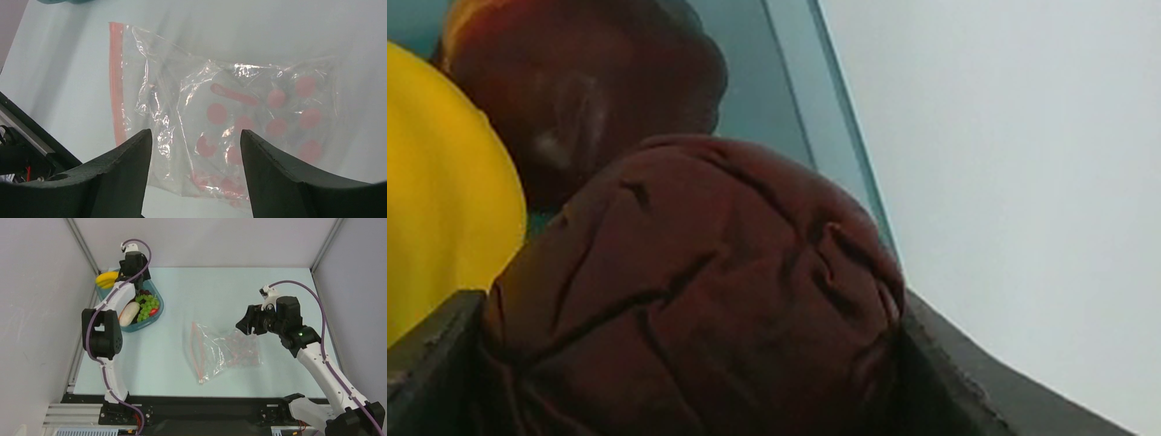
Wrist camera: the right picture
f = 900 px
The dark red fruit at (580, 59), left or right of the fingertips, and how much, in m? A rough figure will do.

I'd say 0.03 m left.

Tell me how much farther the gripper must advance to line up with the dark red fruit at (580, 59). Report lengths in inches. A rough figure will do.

The dark red fruit at (580, 59) is 4 in ahead.

